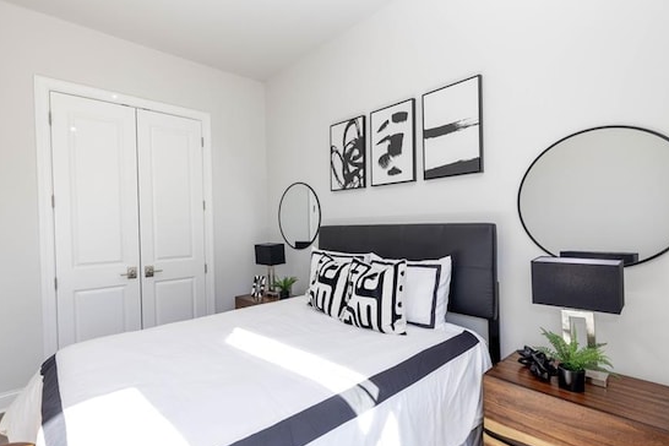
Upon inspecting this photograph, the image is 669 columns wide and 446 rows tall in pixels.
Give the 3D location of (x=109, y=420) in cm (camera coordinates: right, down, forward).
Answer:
(-69, 60, 101)

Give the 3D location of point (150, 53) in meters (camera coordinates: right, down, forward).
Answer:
(-1.71, -1.56, 3.15)

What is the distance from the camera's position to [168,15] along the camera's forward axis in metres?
2.67

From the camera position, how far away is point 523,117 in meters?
2.02

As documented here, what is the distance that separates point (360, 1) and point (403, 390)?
2617mm

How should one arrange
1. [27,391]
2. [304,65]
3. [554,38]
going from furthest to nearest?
[304,65]
[554,38]
[27,391]

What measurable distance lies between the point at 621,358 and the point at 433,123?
5.42 feet

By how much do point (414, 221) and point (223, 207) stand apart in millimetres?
2070

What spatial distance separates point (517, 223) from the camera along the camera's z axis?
203 centimetres

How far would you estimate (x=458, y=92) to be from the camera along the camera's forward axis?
226 cm

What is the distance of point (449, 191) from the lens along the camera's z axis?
2337 mm

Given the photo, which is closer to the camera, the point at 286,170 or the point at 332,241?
the point at 332,241

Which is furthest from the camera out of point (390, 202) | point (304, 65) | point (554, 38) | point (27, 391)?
point (304, 65)

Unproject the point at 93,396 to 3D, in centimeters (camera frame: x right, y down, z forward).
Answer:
(-84, 60, 114)

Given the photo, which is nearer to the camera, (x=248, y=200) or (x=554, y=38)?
(x=554, y=38)

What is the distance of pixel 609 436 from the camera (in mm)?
1269

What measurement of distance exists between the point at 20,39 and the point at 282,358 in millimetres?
3067

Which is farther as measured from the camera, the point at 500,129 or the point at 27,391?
the point at 500,129

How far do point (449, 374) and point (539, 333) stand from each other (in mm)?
700

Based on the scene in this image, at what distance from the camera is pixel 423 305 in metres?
2.00

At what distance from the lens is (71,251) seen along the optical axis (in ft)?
8.87

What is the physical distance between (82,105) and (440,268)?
3.05 m

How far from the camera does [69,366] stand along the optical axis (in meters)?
1.41
